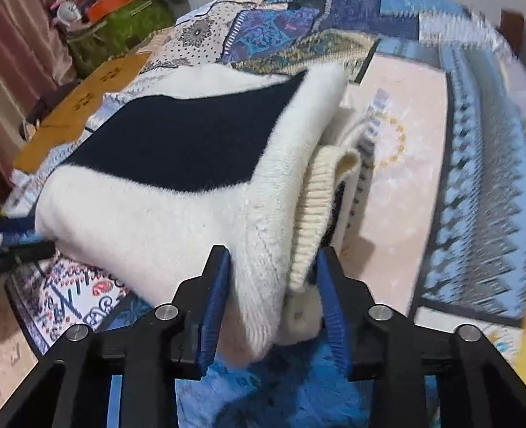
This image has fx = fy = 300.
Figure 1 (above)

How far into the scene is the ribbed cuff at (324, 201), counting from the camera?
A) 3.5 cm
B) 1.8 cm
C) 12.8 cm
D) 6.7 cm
C
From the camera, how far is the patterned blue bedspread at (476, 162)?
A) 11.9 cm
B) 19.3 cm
B
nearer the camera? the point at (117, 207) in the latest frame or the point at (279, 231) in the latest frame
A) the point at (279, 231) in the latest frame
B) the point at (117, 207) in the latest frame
A
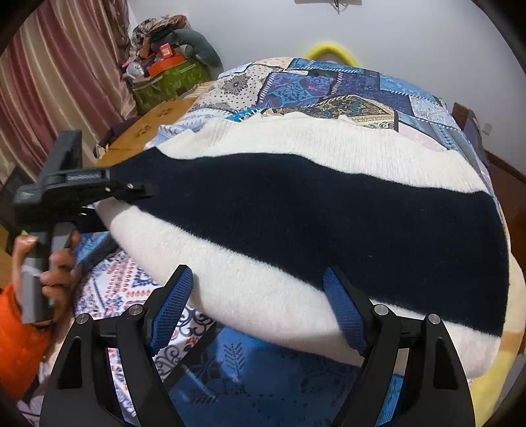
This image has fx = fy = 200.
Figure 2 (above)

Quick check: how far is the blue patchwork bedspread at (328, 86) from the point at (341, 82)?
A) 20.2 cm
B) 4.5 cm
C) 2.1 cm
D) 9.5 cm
B
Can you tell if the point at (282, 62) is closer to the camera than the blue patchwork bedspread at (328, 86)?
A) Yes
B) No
B
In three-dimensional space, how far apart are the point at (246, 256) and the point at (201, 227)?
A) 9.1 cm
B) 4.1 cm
B
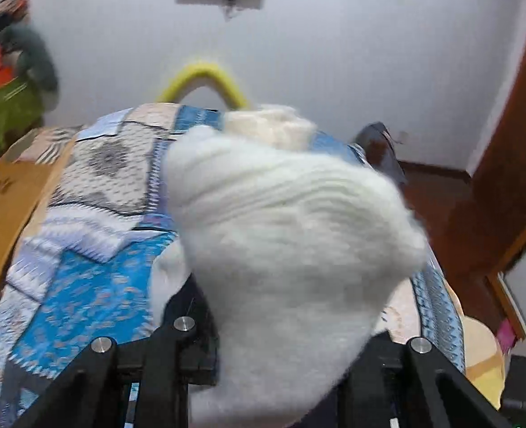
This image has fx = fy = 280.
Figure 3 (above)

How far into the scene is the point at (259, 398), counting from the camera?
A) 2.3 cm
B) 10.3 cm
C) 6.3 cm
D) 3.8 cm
C
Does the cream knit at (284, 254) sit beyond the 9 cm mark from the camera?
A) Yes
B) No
B
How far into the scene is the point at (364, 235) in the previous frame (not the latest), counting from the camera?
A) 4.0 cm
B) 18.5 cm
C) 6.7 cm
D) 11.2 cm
D
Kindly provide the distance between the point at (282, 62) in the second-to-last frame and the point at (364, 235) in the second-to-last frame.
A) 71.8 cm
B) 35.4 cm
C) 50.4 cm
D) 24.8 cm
A
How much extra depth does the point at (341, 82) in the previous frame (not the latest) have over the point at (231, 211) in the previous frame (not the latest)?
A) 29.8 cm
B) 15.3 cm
A
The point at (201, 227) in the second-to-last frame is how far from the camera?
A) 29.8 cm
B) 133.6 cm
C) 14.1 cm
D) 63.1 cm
C
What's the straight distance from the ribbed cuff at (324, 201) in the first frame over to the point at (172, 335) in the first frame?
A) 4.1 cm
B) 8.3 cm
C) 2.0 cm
B
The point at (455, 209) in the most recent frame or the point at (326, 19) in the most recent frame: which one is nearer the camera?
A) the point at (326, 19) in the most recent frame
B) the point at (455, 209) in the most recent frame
A
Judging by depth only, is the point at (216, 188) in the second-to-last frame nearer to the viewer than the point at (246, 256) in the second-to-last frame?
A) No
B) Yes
A
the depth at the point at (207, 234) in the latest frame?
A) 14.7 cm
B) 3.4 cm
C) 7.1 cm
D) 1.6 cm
C
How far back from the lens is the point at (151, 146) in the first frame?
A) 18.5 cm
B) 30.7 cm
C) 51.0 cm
A
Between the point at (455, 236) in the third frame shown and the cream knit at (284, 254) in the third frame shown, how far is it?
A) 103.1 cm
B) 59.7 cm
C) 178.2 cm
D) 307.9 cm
C
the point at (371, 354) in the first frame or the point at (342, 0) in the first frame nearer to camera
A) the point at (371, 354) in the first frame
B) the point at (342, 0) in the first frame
A
